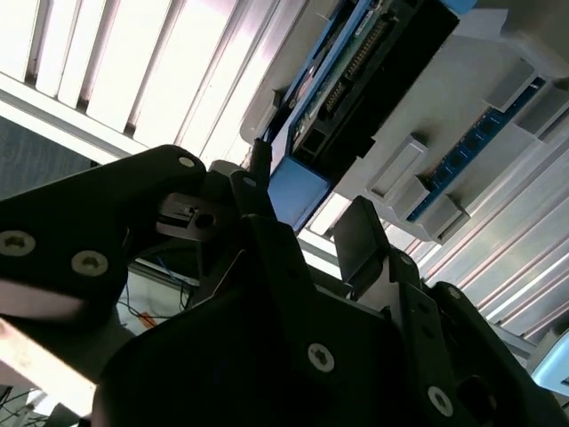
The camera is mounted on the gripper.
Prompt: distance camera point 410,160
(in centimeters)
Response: Its depth is about 28.4cm.

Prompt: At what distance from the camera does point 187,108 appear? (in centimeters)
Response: I'd say 28.1cm.

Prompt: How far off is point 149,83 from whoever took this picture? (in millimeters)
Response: Roughly 271mm.

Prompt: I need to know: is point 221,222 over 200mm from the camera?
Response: no

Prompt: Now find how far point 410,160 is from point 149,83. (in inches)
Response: Approximately 8.4in.

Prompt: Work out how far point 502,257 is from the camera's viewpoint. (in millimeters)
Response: It's roughly 350mm from the lens.

